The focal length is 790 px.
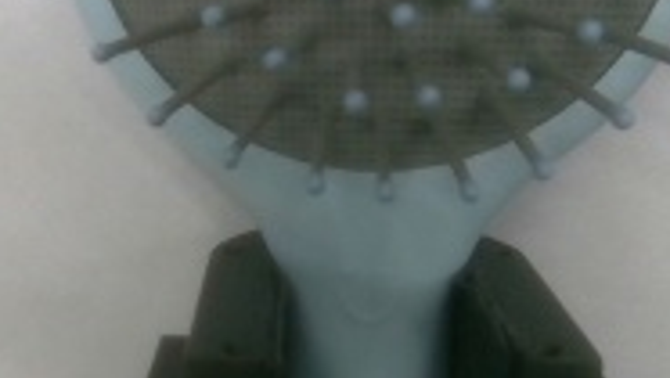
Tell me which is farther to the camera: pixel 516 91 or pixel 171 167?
pixel 171 167

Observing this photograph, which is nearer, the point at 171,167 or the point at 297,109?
the point at 297,109

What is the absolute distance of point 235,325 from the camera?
0.079m

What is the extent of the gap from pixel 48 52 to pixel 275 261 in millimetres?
53

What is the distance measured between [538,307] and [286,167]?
31 mm

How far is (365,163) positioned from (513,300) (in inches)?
0.85

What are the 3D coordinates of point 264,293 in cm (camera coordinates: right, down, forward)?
(-0.8, 1.2, 8.6)

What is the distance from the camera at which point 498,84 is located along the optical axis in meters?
0.084

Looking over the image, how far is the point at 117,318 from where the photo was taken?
125mm

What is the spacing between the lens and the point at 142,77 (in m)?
0.086

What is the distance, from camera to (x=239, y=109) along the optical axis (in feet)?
0.279

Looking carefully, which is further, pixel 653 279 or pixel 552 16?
pixel 653 279

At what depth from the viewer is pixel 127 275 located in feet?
0.407

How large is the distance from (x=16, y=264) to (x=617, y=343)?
0.323 feet

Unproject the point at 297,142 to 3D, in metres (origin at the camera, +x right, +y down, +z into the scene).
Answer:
(-0.004, -0.005, 0.086)

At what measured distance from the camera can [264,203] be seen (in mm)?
88

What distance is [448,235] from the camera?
3.49 inches

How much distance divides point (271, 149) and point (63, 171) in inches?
1.94

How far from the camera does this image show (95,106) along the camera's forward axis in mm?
119

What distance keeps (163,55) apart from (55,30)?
4.1cm

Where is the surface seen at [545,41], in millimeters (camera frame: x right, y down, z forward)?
(22, -15, 83)
